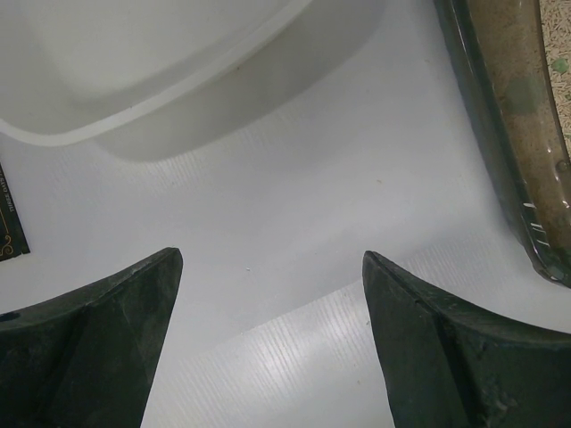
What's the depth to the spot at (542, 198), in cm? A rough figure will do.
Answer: 23 cm
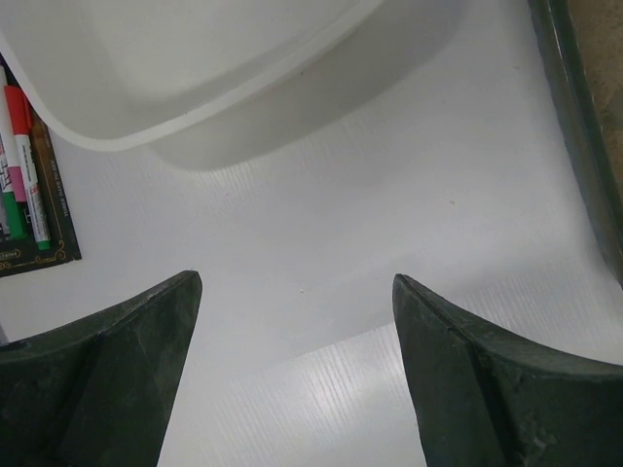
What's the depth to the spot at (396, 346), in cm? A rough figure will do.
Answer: 32 cm
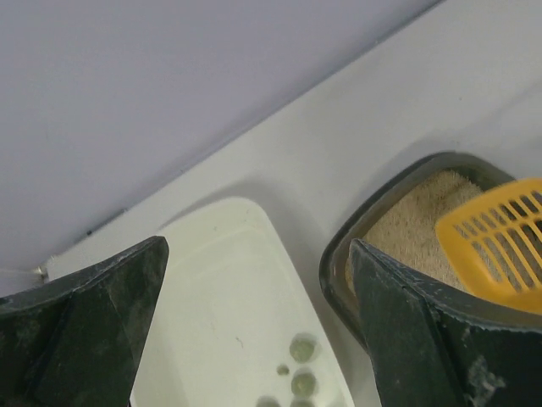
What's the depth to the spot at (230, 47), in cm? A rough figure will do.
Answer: 44 cm
